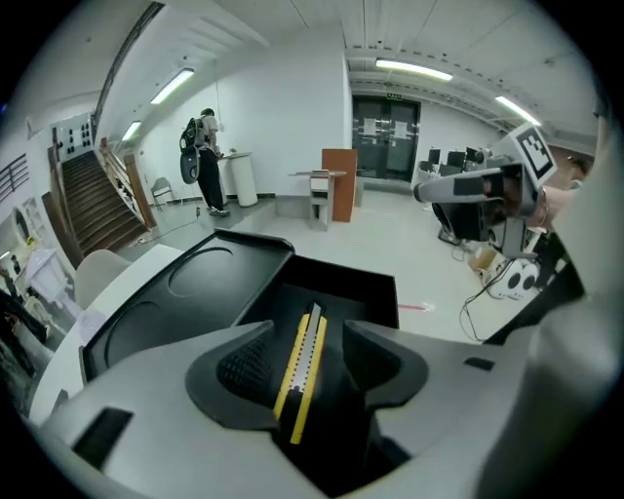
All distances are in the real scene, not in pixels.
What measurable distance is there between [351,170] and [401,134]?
3.168 metres

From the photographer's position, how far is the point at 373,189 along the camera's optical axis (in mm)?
3860

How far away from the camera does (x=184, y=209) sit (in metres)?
2.416

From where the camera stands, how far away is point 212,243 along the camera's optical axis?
7.39 inches

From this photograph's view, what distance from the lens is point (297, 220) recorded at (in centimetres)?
235.7

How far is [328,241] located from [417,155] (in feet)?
12.667

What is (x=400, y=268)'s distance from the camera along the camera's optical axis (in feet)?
4.582

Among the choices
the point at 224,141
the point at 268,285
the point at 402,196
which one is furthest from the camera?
the point at 402,196

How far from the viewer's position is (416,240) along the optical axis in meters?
1.799

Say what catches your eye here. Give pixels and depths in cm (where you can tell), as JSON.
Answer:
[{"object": "knife", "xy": [300, 375]}, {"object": "box lid", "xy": [194, 291], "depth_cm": 12.1}]

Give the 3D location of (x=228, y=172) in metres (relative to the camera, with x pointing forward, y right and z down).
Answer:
(2.253, -1.475, -1.378)

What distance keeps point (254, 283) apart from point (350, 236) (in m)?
1.894

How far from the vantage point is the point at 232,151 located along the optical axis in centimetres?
204.0

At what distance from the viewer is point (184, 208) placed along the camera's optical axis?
2.472 metres

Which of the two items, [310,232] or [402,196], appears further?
[402,196]

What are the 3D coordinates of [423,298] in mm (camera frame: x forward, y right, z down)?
(1076, 986, 438)

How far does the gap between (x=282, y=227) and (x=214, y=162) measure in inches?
51.22

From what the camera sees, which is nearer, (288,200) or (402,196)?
(288,200)
